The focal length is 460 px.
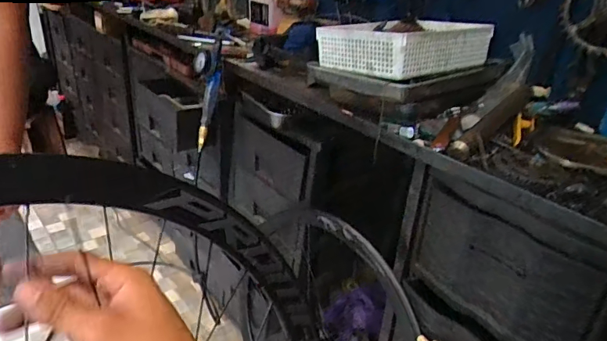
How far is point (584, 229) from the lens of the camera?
615 millimetres

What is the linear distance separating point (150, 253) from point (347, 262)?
3.005 feet

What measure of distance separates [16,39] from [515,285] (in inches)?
38.53

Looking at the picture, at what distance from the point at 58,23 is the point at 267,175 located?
5.799ft

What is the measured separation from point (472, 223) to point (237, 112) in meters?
0.746

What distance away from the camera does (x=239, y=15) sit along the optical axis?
170.6 cm

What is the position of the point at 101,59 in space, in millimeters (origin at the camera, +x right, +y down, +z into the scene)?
(-907, -496, 2062)

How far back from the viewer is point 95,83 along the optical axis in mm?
2220

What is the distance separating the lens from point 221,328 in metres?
1.469

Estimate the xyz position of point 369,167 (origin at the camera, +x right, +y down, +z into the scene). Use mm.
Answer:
(133, -6, 925)

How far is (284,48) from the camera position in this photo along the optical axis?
117.9 cm

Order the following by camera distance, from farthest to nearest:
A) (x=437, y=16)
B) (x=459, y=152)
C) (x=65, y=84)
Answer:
(x=65, y=84) > (x=437, y=16) > (x=459, y=152)

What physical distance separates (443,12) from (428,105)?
1.253 feet

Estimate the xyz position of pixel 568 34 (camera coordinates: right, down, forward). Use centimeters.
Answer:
(41.4, -21.4, 71.9)

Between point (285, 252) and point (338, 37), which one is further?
point (285, 252)

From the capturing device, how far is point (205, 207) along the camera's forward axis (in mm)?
424

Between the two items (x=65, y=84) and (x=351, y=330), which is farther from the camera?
(x=65, y=84)

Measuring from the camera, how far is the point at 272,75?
1166mm

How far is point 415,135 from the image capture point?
0.836 metres

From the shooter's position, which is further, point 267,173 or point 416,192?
point 267,173

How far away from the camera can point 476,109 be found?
0.945 m

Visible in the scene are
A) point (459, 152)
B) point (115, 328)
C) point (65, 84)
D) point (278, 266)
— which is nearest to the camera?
point (115, 328)

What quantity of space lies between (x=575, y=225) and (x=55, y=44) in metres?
2.640
